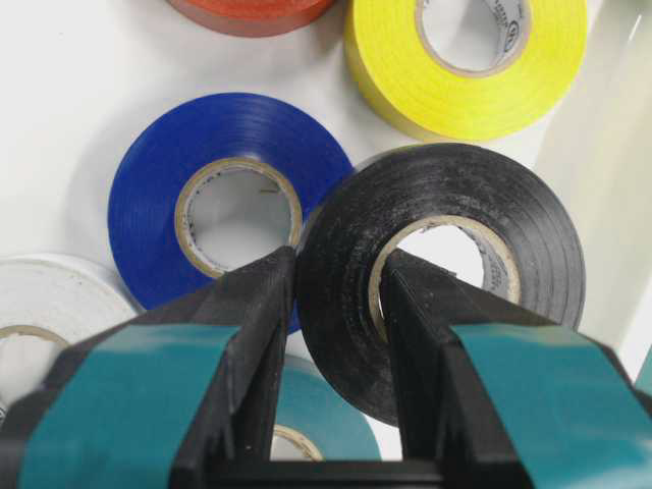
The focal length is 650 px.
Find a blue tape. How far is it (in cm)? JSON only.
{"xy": [207, 129], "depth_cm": 19.2}
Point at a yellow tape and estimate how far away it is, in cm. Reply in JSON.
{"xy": [426, 97], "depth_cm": 19.8}
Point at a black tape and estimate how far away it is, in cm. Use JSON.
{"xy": [413, 183], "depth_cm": 12.8}
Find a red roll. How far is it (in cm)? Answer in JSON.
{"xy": [250, 17], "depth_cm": 19.2}
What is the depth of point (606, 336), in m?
0.23
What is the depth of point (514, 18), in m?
0.21
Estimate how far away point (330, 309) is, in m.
0.13
